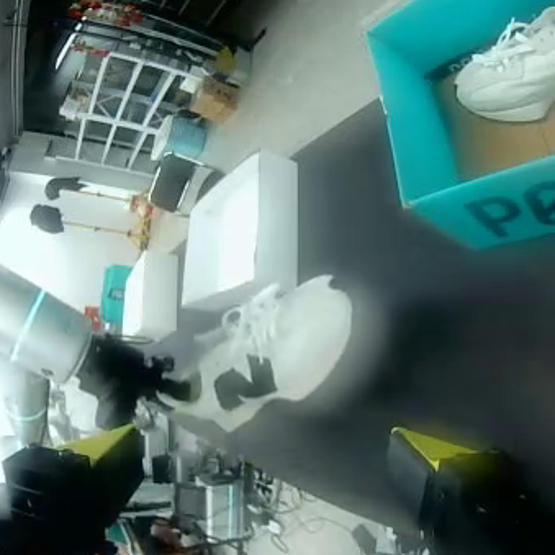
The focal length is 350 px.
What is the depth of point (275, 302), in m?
0.38
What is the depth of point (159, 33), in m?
2.36
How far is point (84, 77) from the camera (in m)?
3.06
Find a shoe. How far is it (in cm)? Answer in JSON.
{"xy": [285, 341], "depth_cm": 36.5}
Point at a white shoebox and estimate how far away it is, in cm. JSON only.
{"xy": [256, 230], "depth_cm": 63.8}
